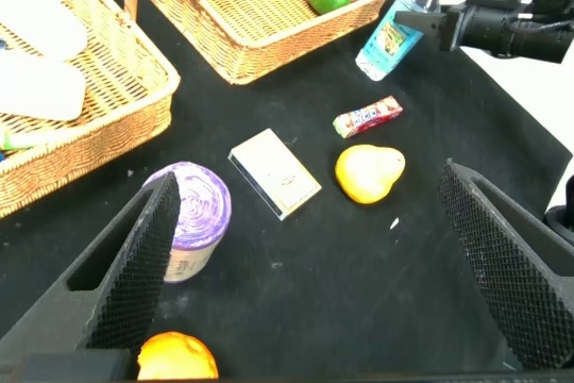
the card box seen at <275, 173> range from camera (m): 0.39
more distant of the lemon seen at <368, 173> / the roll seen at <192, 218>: lemon
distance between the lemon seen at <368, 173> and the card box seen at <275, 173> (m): 0.11
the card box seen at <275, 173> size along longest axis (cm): 10
